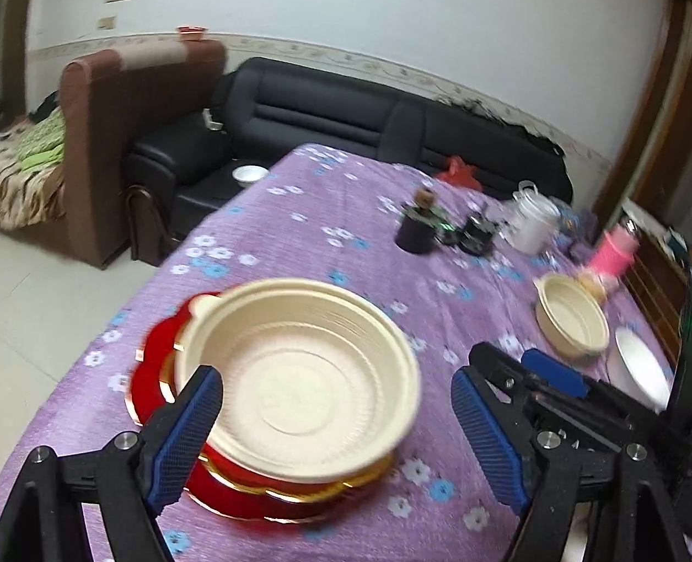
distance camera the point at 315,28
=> 56 in
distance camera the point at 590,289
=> 22 in
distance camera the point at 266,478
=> 6 in
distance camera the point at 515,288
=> 20 in
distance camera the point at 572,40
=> 47 in
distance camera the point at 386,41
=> 56 in
